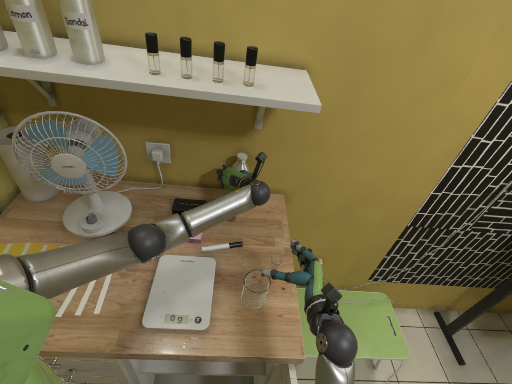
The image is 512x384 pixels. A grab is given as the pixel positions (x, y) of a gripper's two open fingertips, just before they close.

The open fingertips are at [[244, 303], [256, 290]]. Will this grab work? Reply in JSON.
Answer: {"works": true}

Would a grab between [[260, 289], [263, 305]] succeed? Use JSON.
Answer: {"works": true}

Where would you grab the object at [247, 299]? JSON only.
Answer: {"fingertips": [[238, 291], [269, 300]]}

